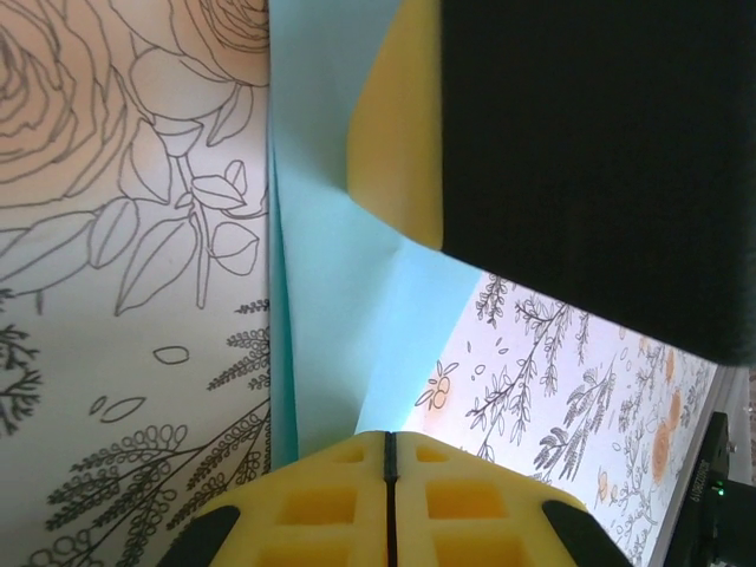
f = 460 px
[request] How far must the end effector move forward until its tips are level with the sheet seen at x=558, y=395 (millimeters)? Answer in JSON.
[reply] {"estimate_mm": 73}
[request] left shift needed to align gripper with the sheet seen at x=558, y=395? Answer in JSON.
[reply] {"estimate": false}
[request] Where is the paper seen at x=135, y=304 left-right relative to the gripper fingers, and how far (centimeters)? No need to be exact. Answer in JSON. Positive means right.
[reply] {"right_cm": -4}
